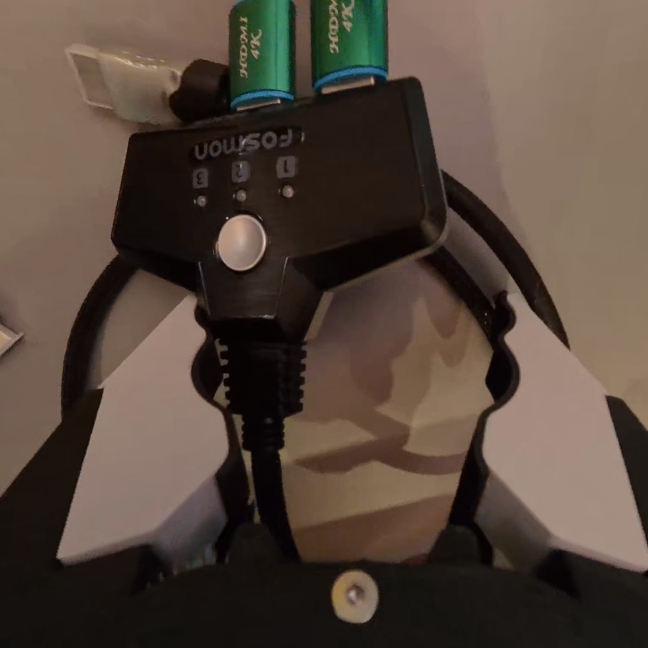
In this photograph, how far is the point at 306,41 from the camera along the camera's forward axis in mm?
127

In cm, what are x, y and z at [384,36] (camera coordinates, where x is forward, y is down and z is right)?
(10.0, -7.3, 1.6)

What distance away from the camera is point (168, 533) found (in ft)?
0.206

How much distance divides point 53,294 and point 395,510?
6.51 inches

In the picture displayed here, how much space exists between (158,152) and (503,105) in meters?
0.110

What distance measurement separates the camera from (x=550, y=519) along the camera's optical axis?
60mm

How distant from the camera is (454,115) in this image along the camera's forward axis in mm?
129

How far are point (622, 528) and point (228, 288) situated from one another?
9.5 centimetres

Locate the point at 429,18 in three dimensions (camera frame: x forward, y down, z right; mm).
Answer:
(122, -96, 34)

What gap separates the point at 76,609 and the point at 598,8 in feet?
0.623

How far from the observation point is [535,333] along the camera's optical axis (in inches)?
3.99

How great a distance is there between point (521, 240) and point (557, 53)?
0.059m

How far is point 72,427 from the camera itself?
0.265ft

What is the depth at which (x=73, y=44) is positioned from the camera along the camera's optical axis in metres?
0.132

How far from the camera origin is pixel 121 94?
129 millimetres

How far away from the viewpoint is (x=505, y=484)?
65 mm

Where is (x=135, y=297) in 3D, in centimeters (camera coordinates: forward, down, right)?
(15.6, -1.0, -7.1)
